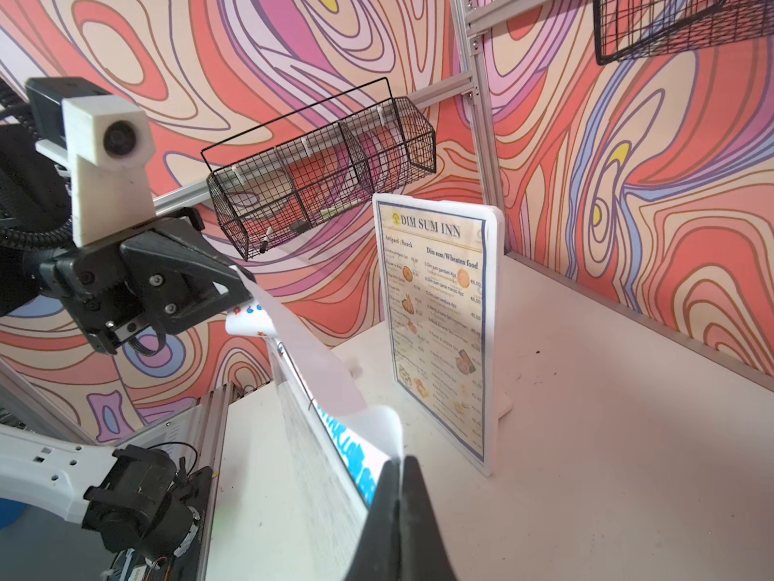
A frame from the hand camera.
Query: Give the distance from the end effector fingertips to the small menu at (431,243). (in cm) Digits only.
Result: 30.2
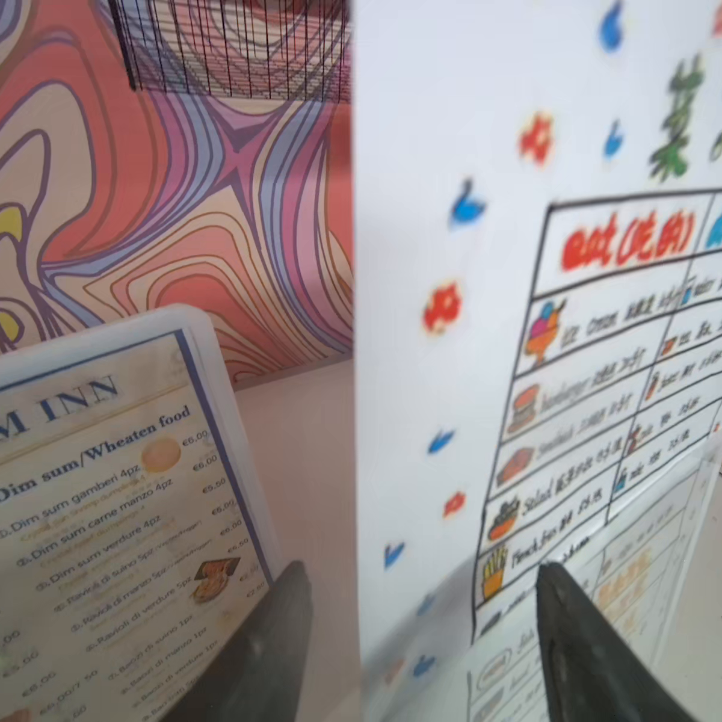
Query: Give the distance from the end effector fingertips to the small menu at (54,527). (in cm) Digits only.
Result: 20.2
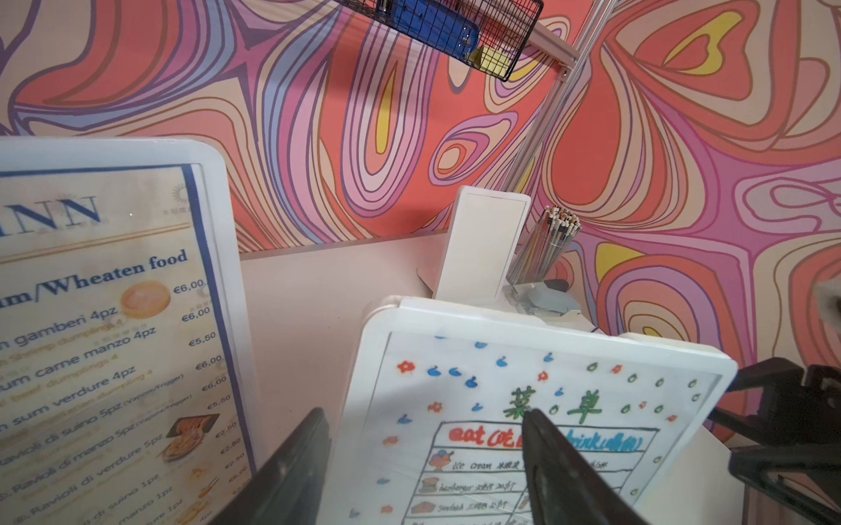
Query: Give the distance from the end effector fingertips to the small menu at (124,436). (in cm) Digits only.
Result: 17.6
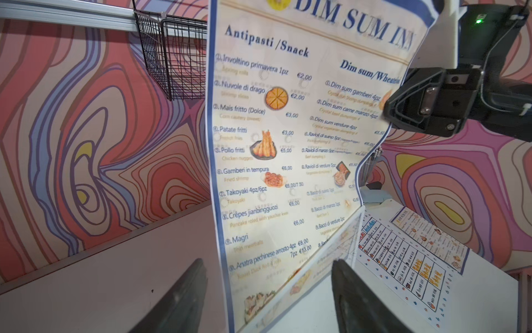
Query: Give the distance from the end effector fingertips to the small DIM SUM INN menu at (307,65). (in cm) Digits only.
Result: 13.6
